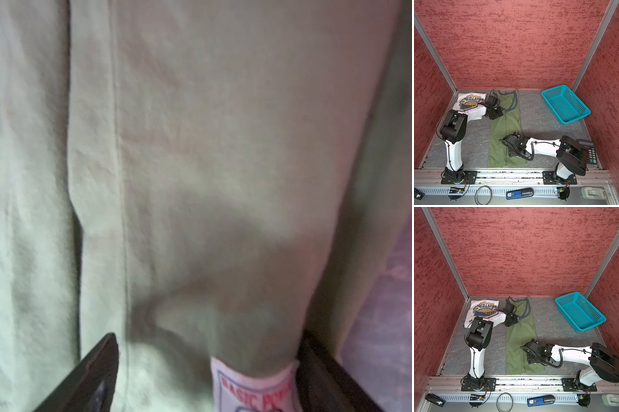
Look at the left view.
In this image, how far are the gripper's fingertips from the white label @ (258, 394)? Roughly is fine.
1 inch

